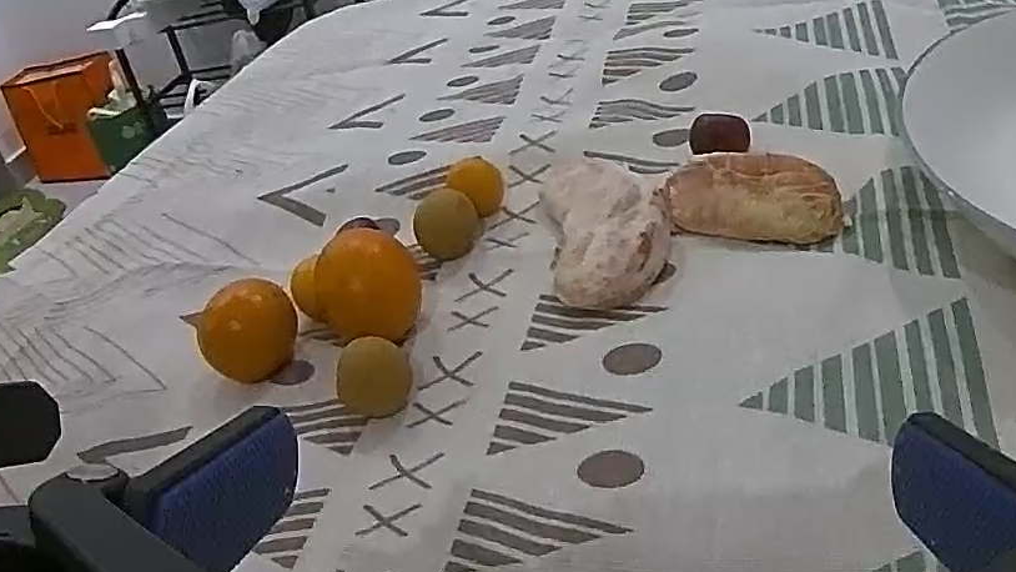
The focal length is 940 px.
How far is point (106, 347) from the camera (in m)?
0.36
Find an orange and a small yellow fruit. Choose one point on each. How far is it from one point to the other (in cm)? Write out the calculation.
Orange: at (372, 285), depth ≈ 31.7 cm
Small yellow fruit: at (372, 375), depth ≈ 29.2 cm
Gap across the image ≈ 2.7 cm
Depth gap = 31.7 − 29.2 = 2.5 cm
Total distance = √(gap across the image² + depth gap²) = √(2.7² + 2.5²) = 3.7 cm
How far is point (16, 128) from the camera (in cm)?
246.4
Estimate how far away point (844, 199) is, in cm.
34.5
